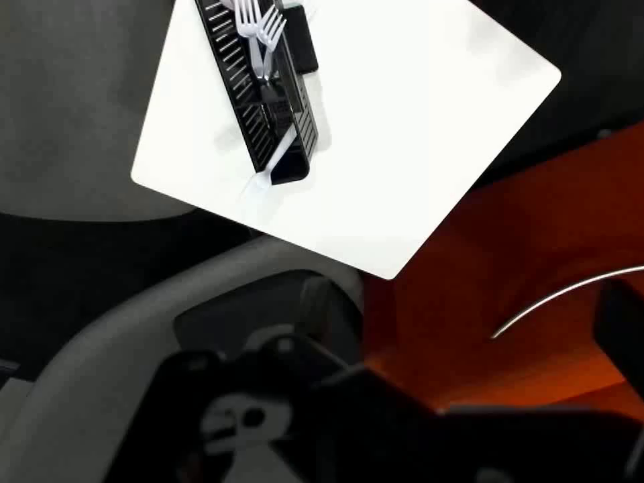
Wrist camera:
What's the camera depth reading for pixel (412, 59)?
Its depth is about 59.3 cm.

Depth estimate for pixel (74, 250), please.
That's 159.3 cm.

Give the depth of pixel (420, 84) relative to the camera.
Maybe 60.8 cm.

